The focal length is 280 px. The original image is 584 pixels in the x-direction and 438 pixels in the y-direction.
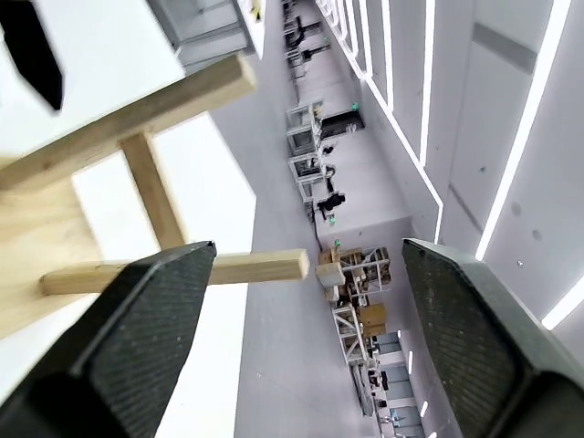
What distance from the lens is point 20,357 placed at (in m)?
0.22

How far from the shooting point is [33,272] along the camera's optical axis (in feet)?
0.75

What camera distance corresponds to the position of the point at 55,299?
239mm

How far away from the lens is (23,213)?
22.6 cm

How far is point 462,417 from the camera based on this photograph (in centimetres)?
6.6

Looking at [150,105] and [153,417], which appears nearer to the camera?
[153,417]

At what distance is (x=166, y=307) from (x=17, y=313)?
0.24 metres

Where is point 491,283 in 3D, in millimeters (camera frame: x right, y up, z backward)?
(42, -11, -62)

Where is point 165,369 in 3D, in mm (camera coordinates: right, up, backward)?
(-34, -34, -70)

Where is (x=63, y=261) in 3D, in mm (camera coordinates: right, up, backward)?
(-220, -26, -254)

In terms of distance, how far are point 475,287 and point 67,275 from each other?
0.28m

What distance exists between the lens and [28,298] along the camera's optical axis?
0.22 m

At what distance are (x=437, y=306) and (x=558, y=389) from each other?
0.03 metres

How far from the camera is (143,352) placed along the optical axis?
2.43 inches

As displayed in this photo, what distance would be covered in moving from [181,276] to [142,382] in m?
0.03

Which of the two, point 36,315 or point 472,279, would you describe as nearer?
point 472,279

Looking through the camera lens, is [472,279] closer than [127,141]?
Yes

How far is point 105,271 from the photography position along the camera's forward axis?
0.22m

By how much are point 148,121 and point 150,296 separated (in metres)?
0.14

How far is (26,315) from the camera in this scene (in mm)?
216

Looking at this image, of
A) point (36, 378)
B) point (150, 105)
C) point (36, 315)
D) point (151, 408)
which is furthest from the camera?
point (36, 315)

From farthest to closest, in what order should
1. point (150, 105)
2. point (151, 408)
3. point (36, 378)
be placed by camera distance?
point (150, 105)
point (151, 408)
point (36, 378)

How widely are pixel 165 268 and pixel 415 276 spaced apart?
2.98 inches
